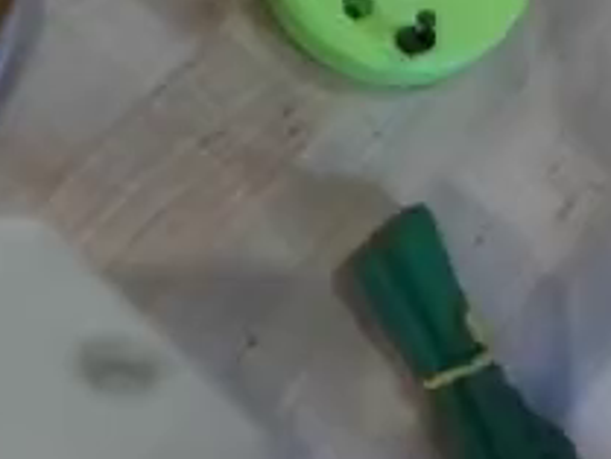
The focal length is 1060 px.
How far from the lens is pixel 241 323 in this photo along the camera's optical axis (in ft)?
1.080

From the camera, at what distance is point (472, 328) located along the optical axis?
1.107 feet

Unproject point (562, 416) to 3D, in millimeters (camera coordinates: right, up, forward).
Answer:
(79, -57, 345)

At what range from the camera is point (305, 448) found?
324 mm

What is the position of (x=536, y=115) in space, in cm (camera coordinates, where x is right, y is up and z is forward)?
(7.8, 4.0, 37.1)

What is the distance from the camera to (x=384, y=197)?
1.152ft

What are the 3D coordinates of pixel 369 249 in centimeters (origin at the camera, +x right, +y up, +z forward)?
(1.9, -0.6, 33.4)

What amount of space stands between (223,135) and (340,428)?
98 millimetres

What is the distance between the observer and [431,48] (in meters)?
0.345

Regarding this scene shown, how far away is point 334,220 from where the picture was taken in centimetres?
34.5

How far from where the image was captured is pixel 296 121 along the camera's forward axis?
35.1cm

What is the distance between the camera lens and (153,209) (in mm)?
332

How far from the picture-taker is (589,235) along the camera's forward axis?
0.364 metres
